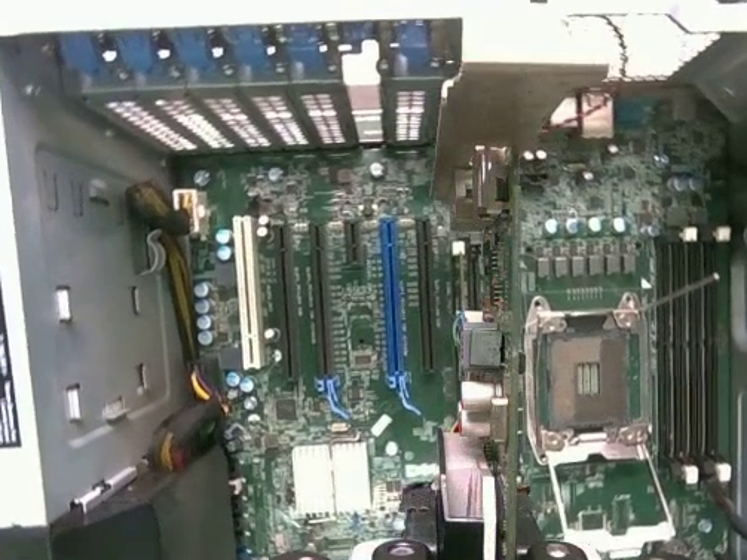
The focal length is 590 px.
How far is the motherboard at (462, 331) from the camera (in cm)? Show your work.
Actual size: about 31.6 cm
Edge pixels: (197, 334), (726, 330)
Size in the image = sqrt((726 - 197)^2 + (334 - 330)^2) = 529 px
Distance from the camera = focal length * actual size / size in the image = 590 * 31.6 / 529 = 35.2 cm
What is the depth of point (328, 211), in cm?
34.0
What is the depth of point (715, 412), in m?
0.360
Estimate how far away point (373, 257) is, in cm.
34.3
